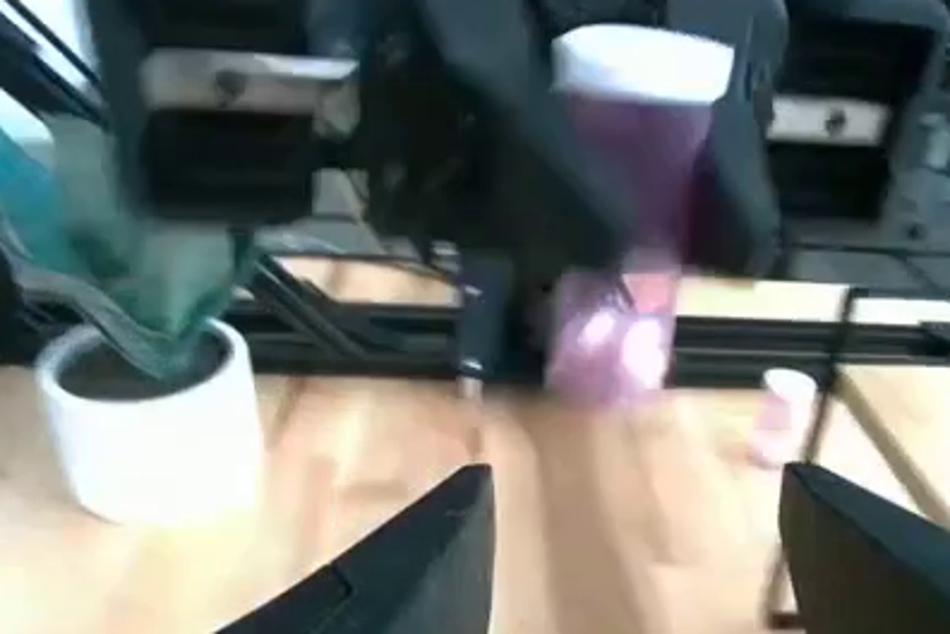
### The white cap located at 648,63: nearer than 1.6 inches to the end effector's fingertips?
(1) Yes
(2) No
2

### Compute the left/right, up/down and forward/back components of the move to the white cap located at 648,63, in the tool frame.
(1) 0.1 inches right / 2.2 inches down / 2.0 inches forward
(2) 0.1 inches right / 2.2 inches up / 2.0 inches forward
2

